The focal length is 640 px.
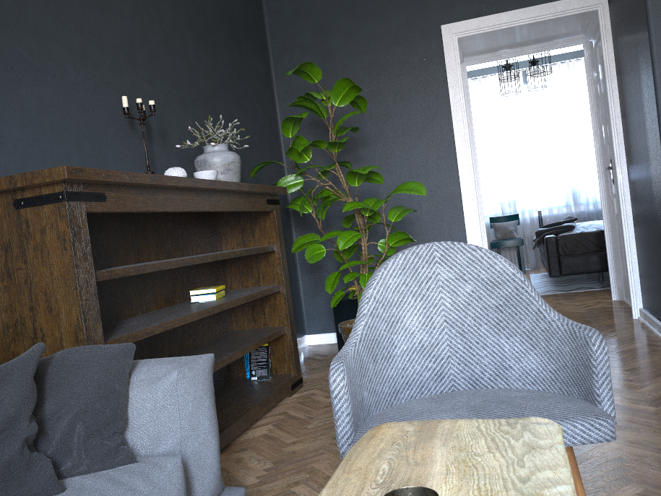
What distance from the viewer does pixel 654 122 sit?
3.46 metres

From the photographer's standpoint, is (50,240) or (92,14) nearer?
(50,240)

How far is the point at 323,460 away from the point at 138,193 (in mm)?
1232

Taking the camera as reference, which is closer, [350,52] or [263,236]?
[263,236]

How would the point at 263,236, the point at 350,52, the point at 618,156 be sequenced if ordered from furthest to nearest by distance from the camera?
the point at 350,52, the point at 618,156, the point at 263,236

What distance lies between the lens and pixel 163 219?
10.5ft

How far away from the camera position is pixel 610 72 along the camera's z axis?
4407 millimetres

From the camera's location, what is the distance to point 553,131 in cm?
882

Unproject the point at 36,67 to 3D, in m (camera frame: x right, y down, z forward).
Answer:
(-1.15, -0.71, 2.52)

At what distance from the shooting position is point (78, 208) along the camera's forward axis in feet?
6.55

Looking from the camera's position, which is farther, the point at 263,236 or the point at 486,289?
the point at 263,236

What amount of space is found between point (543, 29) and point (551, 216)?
170 inches

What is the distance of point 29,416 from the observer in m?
1.30

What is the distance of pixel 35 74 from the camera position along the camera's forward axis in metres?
2.50

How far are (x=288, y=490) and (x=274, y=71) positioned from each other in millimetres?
3664

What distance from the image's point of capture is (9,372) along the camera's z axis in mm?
1320

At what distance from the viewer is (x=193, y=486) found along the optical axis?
1591mm

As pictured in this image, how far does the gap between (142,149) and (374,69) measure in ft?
7.55

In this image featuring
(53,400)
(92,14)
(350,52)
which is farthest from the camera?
(350,52)

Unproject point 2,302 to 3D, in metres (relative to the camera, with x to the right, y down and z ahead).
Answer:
(-1.04, 0.17, 2.03)

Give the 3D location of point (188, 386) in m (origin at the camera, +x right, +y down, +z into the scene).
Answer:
(-0.36, 0.35, 1.61)

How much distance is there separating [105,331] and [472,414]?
4.89 feet

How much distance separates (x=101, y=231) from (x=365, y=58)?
9.41 feet
